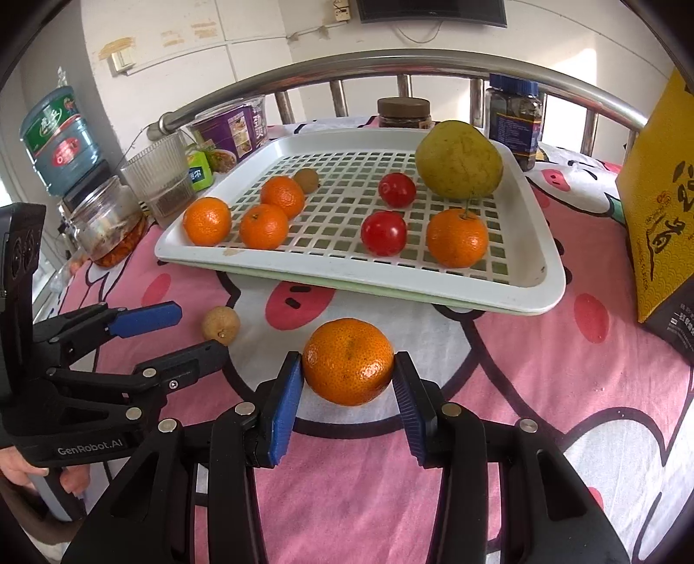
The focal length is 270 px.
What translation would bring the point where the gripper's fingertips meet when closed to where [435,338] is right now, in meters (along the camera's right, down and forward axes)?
(0.049, -0.010, 0.013)

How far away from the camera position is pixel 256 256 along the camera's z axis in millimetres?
152

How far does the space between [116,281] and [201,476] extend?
0.27 meters

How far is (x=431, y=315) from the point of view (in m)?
0.15

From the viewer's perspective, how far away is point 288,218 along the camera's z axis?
0.20m

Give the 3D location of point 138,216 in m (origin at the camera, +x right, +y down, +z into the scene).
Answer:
(-0.284, -0.101, 0.275)

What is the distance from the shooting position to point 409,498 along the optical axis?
0.297ft

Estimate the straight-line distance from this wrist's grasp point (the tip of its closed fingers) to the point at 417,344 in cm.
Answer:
4.1

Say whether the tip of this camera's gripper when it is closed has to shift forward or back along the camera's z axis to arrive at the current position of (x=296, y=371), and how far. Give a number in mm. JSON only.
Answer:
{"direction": "back", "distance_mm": 26}

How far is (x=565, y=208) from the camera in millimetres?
200

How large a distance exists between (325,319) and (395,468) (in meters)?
0.10

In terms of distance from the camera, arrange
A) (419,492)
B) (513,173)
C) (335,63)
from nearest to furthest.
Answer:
(419,492), (513,173), (335,63)

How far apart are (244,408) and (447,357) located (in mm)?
105

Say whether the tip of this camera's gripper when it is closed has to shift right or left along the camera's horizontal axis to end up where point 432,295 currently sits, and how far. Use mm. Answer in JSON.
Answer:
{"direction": "right", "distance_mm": 39}

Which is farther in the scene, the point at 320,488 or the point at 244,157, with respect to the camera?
the point at 244,157

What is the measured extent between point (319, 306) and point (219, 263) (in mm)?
71

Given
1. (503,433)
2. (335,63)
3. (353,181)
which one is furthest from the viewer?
(335,63)

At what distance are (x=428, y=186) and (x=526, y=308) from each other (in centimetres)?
13.4

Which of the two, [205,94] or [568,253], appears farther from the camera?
[205,94]

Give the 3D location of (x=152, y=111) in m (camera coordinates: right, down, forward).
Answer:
(-0.666, -0.620, 0.581)

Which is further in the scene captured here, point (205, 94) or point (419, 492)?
point (205, 94)

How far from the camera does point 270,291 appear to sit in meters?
0.18

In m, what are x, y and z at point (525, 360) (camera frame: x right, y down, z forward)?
(0.101, 0.039, 0.121)

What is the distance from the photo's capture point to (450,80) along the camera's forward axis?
1.01 meters

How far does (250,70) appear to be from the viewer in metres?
0.92

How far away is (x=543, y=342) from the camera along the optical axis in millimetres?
125

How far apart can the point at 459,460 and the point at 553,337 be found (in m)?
0.12
